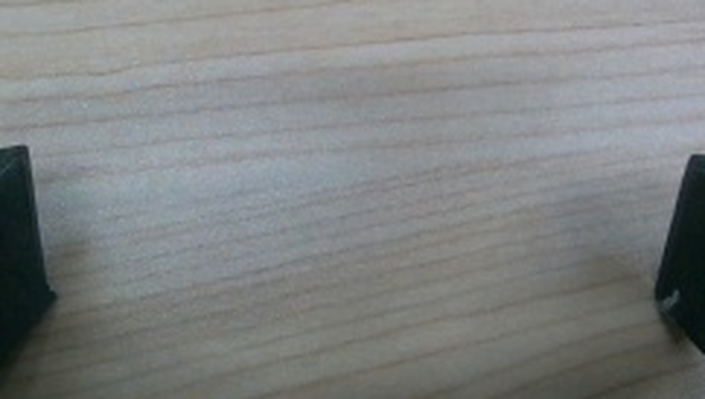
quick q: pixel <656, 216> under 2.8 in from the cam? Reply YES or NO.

NO

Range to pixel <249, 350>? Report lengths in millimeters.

93 mm

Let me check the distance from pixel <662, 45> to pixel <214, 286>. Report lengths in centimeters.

9.2 cm

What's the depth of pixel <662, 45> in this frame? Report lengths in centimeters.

12.0 cm

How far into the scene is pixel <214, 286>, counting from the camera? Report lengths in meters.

0.096 m

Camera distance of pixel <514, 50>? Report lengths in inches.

4.6 in

